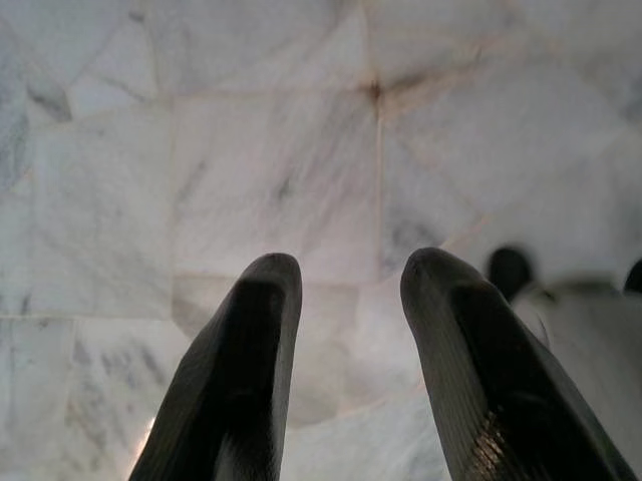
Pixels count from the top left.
The camera depth at the surface at 106,97 is 79.9 cm.
Of the surface at 121,62 and the surface at 354,321, the camera is farther from the surface at 121,62.
Between the surface at 313,85 and the surface at 23,224, the one lying at greater depth is the surface at 23,224.
Measured from the camera, the farther of the surface at 3,184 and the surface at 408,132 is the surface at 3,184.
The camera sees the floor at 252,150 at a depth of 70.7 cm.
In the real scene, the surface at 408,132 and the floor at 252,150 are separated by 26.6 cm, point to point.
The vector from the surface at 313,85 to the surface at 354,321 has a length of 39.8 cm.
